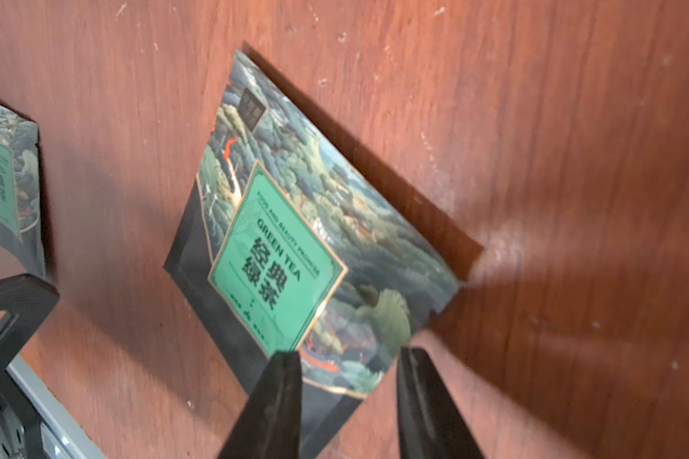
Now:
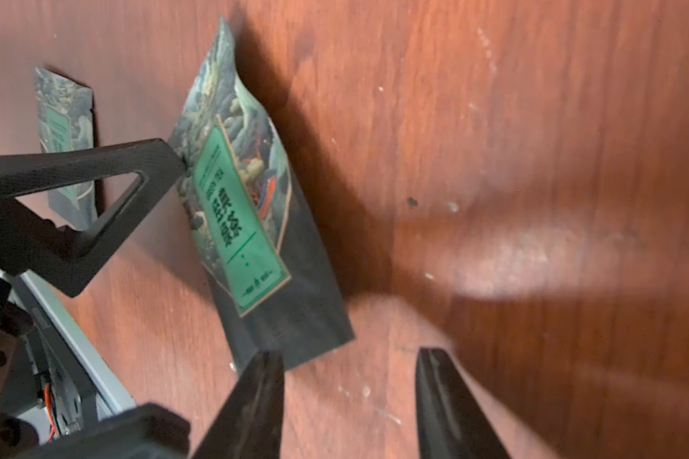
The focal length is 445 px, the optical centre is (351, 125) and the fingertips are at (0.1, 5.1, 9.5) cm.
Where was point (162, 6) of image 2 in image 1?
[117, 57]
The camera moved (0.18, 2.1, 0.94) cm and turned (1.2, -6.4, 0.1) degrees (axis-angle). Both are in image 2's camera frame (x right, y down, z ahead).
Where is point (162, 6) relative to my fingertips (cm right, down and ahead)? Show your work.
Match in image 1: (117, 57)
Lens distortion: small
Without the rotation = (117, 57) rotated by (-1.2, 6.4, -0.1) degrees = (178, 70)
Disparity in y = 70 − 6 = 64 px
Pixels from centre = 70 − 125 = -55 px
Depth = (focal length × move down − pixels from centre × move ahead) ÷ disparity = (445 × 2.1 − (-55) × 0.94) ÷ 64 = (934.5 − (-51.7)) ÷ 64 = 986.2 ÷ 64 = 15.4 cm
Right of the camera ≈ -6.5 cm
Down from the camera ≈ -3.8 cm
From the fingertips = (right, down, depth) − fingertips = (-6.5, -3.8, 15.4) − (0.1, 5.1, 9.5) = (-6.6, -8.9, 5.9) cm
Between the fingers? no
